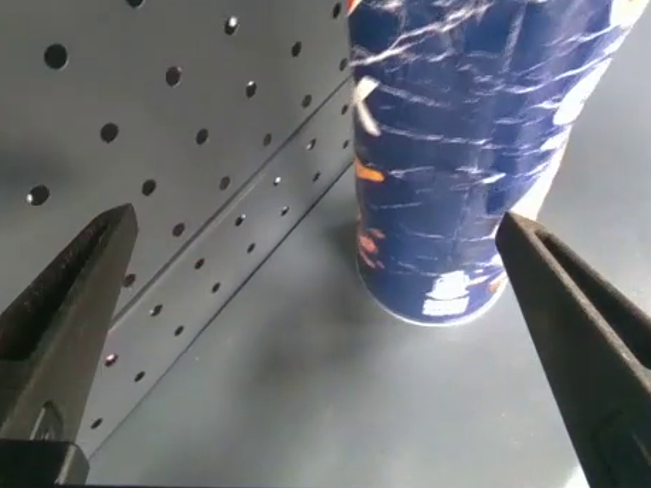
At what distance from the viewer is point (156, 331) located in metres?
0.180

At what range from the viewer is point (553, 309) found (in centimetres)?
10.5

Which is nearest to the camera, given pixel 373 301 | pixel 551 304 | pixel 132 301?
pixel 551 304

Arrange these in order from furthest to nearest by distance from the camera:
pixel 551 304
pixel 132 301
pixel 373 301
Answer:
1. pixel 373 301
2. pixel 132 301
3. pixel 551 304

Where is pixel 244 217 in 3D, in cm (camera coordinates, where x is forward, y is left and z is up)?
(19.4, 3.4, 1.1)

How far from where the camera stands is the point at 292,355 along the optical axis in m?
0.196

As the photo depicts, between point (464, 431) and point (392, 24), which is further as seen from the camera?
point (464, 431)

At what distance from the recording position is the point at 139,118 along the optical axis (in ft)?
0.417

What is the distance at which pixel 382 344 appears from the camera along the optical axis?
0.647 ft

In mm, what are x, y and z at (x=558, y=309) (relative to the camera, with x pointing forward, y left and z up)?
(103, -49, -14)

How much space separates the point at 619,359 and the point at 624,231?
0.162m

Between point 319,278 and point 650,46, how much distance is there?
0.787 ft

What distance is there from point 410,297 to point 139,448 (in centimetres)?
12.5

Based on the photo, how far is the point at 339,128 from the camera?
220mm

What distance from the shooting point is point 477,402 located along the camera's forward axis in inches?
7.23

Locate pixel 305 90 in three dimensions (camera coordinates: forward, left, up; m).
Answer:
(0.184, 0.008, 0.061)

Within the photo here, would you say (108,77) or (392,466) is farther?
(392,466)

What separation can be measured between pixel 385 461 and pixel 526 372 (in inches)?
2.63

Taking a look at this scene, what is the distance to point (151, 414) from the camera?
18.6cm

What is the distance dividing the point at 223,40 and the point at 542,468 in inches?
7.10

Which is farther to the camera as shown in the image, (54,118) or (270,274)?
(270,274)

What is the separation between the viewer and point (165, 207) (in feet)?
0.503
